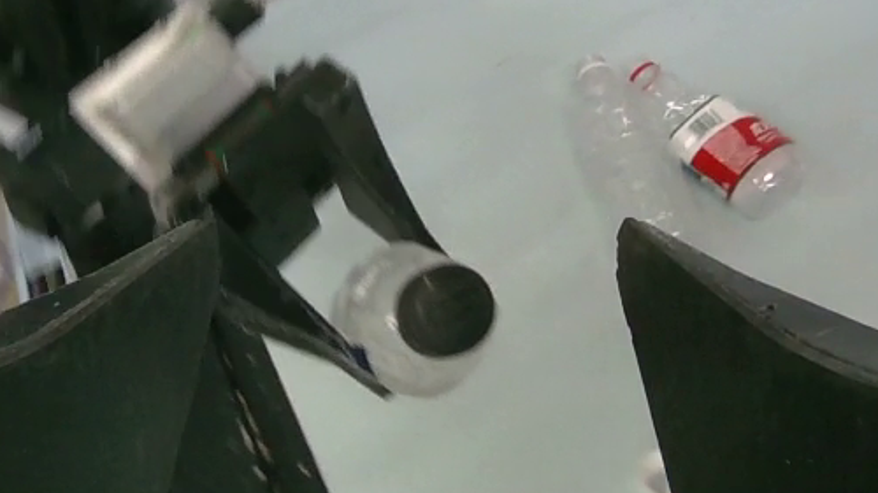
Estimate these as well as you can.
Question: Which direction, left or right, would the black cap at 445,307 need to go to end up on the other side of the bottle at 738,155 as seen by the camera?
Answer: right

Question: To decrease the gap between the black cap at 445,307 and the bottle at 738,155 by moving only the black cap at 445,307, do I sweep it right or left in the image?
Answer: right

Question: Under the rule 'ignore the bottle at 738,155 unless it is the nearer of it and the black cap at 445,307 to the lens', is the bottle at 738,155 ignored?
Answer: yes

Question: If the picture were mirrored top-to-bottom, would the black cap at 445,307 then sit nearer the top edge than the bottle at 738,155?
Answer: yes

